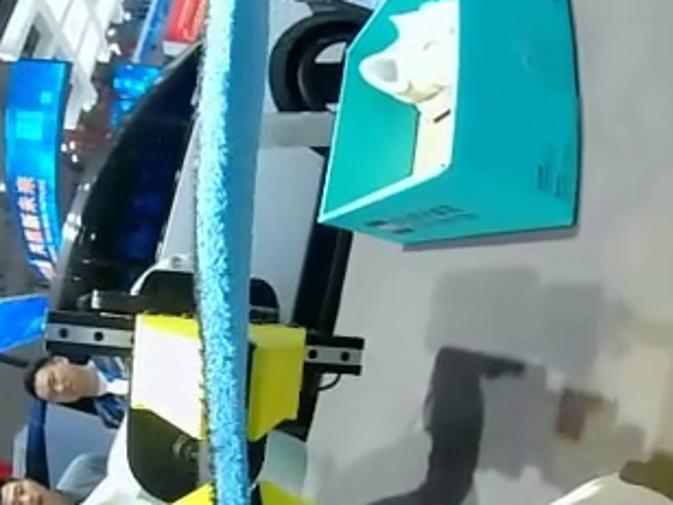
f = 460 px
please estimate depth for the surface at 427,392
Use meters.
About 0.545 m from the camera.
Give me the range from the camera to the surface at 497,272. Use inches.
Maybe 18.7 in.
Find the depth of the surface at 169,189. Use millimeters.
That's 2652 mm.
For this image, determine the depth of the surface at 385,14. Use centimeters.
Depth: 57.6 cm.
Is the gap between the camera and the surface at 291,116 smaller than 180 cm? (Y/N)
Y
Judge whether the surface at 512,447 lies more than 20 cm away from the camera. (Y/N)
Y
